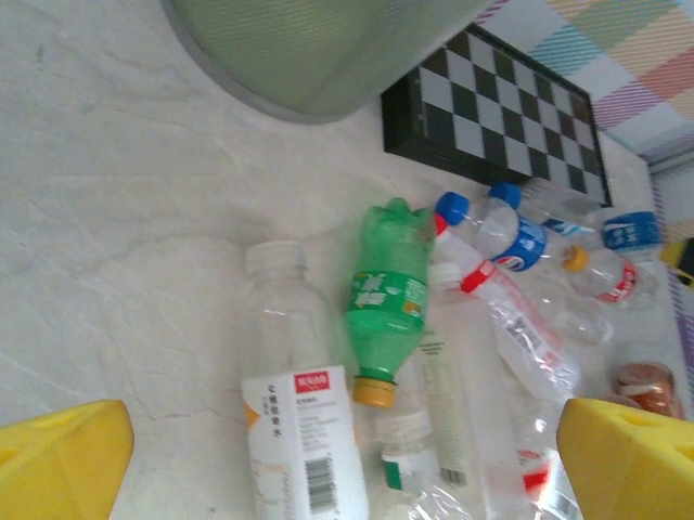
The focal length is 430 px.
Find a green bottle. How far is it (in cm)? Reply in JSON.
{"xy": [386, 313], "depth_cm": 30.3}
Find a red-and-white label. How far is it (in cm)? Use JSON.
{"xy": [622, 289], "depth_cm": 50.4}
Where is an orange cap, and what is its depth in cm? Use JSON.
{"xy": [577, 257], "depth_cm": 48.7}
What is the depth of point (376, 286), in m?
0.311
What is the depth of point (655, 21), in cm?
54.0
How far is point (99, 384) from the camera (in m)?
0.246
